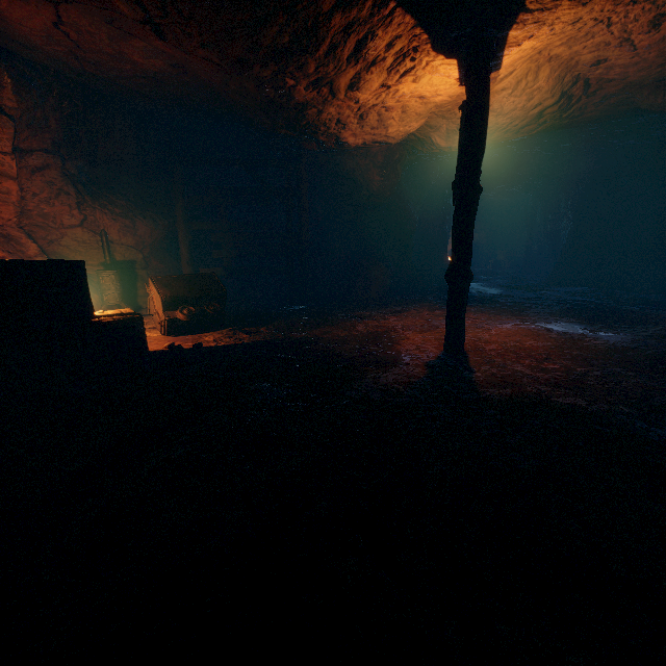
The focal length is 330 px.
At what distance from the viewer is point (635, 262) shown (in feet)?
42.6

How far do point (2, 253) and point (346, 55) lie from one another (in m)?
8.13

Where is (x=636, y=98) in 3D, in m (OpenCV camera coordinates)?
(6.71, -5.19, 7.36)

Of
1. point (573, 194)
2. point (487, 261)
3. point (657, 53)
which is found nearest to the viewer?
point (657, 53)

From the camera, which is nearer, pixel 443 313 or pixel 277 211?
pixel 443 313

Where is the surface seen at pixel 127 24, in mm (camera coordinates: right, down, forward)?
(-2871, -4311, 4652)

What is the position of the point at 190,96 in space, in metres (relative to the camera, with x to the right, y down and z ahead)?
(-3.07, -5.11, 7.19)

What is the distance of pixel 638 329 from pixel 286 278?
31.3 ft

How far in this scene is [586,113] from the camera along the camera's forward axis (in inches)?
320

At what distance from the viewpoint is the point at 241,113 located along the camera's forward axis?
24.2ft

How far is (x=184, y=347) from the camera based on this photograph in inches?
259

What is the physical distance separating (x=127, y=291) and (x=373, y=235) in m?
8.38

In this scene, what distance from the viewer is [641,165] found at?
1199 cm

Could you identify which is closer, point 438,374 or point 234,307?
point 438,374

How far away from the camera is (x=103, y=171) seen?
8.97 meters

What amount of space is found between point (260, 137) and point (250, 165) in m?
0.78

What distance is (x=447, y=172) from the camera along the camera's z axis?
14.3 m

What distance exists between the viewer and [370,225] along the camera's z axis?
1256 cm

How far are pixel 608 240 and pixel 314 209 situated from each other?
11.7 m

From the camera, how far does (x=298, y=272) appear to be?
1163cm

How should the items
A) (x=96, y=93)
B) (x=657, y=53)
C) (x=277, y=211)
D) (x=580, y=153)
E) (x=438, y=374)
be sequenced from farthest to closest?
(x=580, y=153) > (x=277, y=211) > (x=96, y=93) > (x=657, y=53) > (x=438, y=374)

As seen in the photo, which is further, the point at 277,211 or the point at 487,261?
the point at 487,261

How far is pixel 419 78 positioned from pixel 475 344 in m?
5.04
